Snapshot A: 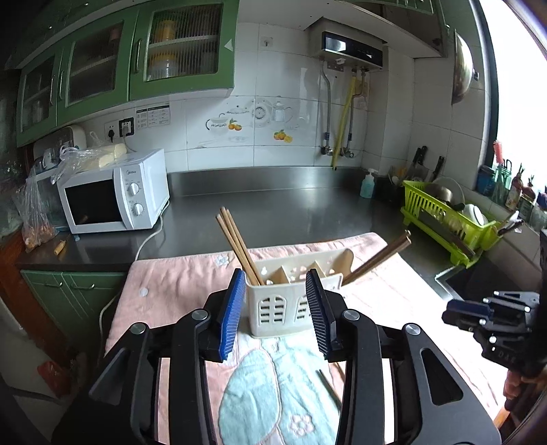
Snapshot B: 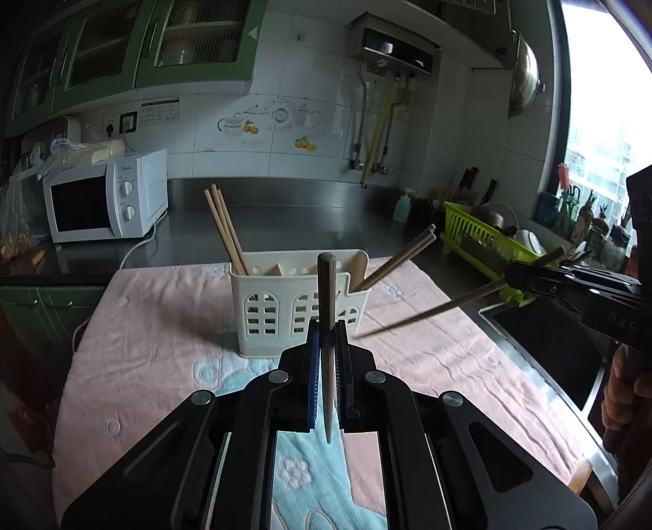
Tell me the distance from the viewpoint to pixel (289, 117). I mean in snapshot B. 908 mm
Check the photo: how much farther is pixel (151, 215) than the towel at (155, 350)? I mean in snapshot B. 358 mm
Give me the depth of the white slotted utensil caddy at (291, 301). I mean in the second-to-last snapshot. 308 mm
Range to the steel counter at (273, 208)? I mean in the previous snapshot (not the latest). 887 mm
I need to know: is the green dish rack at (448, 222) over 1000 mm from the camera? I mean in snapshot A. no
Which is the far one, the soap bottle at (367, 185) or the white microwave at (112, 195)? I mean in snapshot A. the soap bottle
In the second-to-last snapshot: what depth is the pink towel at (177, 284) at 447 mm
